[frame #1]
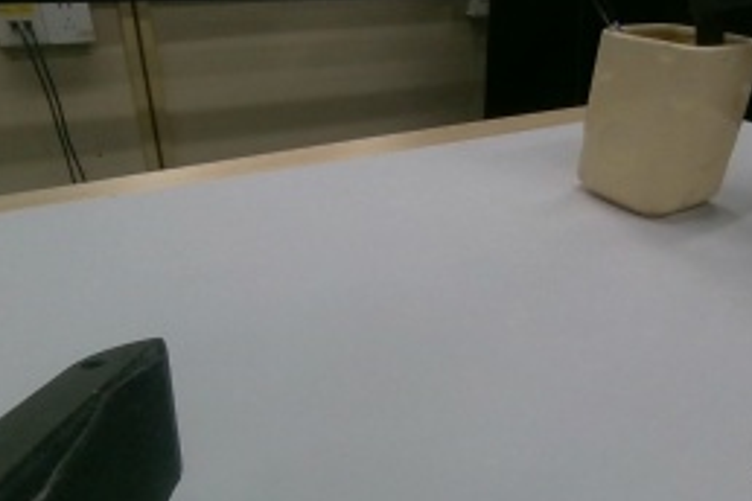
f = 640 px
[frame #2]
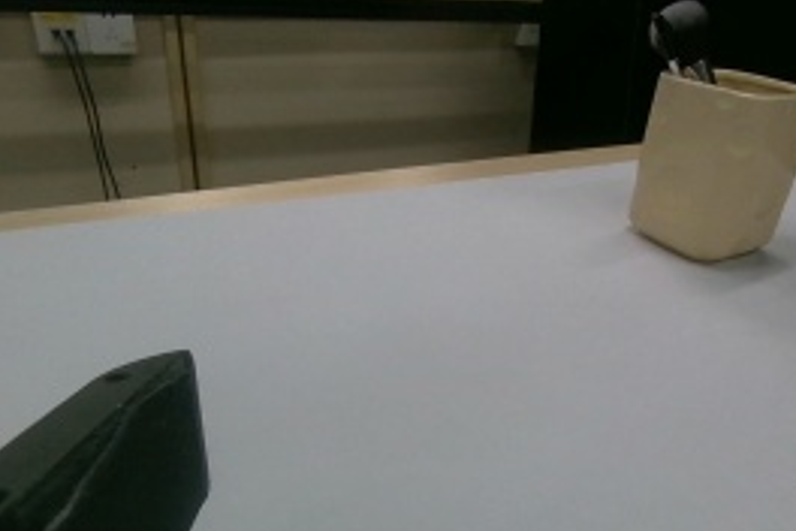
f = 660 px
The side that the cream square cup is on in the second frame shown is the right.
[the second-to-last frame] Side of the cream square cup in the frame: right.
